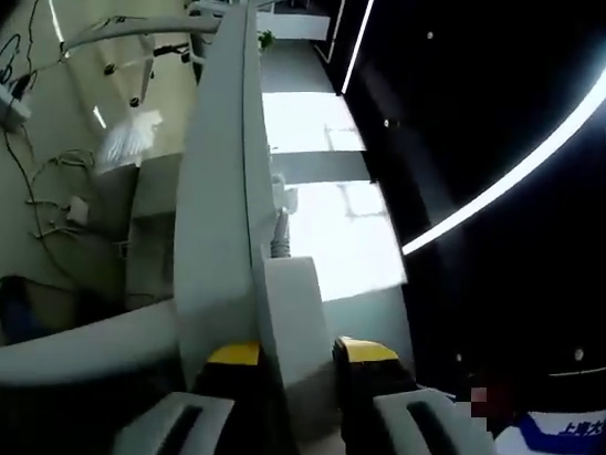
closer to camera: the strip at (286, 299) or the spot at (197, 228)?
the strip at (286, 299)

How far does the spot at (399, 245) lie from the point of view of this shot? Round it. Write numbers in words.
eleven feet

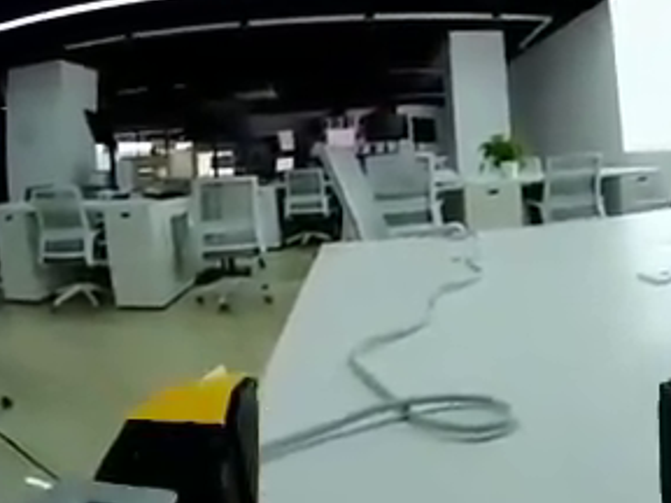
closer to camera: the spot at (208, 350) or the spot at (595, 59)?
the spot at (208, 350)

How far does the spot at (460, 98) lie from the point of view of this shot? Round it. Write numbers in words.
eighteen feet

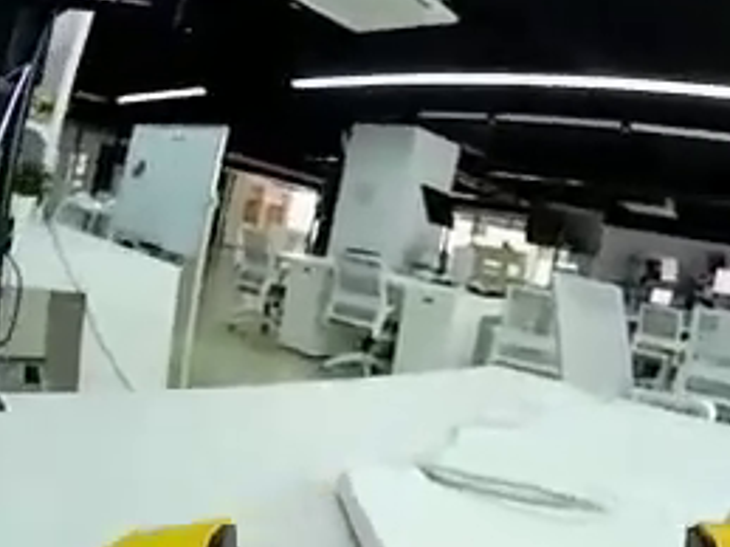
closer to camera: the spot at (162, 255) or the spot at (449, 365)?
the spot at (162, 255)

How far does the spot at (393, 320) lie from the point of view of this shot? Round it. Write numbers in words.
fourteen feet

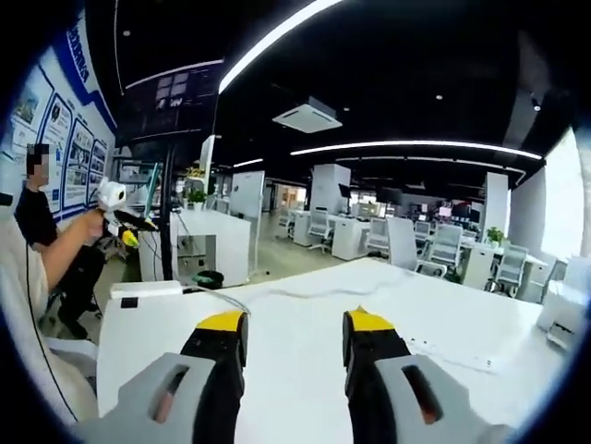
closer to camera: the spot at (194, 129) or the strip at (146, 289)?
the strip at (146, 289)

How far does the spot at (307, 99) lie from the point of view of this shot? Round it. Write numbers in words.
eight feet

